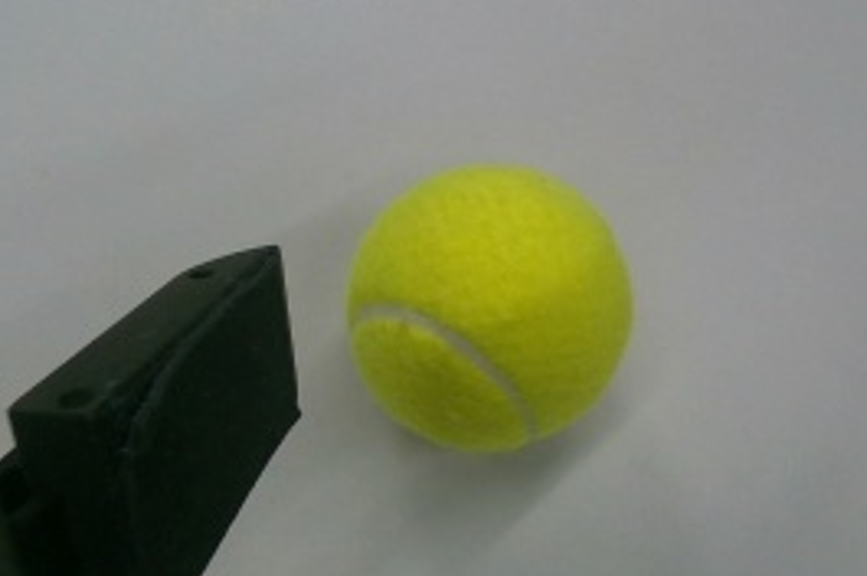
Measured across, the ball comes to 0.061 meters.
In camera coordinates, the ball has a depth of 0.138 meters.
